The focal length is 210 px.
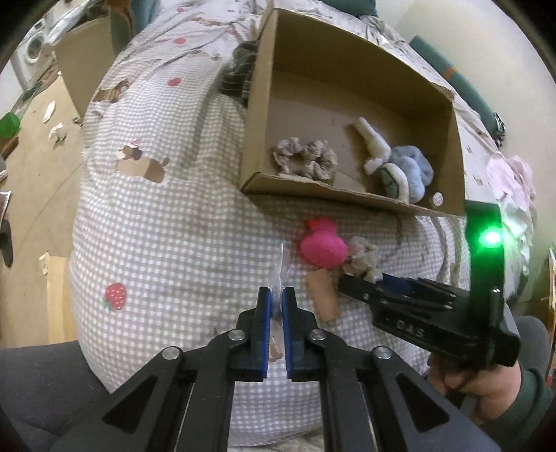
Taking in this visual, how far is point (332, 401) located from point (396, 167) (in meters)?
0.27

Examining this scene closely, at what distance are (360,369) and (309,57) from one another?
29.6 centimetres

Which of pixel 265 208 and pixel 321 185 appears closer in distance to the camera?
pixel 321 185

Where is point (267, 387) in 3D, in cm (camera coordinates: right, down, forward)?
(-0.7, 13.1, 15.2)

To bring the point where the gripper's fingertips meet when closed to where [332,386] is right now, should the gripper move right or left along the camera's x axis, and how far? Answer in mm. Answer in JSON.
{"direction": "right", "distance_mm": 17}

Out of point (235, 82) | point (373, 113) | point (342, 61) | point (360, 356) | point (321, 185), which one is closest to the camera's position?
point (360, 356)

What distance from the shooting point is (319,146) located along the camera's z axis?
228mm

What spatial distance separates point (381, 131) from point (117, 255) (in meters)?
0.37

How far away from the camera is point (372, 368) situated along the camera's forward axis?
0.06 m

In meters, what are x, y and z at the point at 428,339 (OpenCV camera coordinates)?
(0.098, 0.065, 0.099)

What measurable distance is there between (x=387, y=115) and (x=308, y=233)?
25.2 centimetres

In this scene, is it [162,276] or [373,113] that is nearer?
[162,276]

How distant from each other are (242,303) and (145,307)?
8.7cm

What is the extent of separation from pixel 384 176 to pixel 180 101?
0.29 metres

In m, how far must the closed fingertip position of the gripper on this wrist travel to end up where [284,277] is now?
0.07

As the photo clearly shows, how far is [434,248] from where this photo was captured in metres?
0.26

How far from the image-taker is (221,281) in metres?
0.18

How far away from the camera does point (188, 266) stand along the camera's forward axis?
0.578 feet

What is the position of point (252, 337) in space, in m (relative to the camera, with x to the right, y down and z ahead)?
(-0.009, 0.041, 0.080)

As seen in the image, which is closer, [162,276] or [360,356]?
[360,356]

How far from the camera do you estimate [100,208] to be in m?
0.17

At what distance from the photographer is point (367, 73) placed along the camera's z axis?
7.94 inches

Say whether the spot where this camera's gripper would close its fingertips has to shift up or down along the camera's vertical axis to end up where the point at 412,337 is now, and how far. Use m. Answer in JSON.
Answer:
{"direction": "down", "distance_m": 0.032}

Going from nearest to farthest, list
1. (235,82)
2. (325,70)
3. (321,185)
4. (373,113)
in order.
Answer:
(321,185) < (325,70) < (235,82) < (373,113)

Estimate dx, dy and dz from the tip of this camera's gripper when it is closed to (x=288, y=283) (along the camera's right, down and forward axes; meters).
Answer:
(0.012, 0.009, 0.069)

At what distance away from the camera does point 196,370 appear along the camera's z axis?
0.06 m

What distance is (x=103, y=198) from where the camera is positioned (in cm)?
17.2
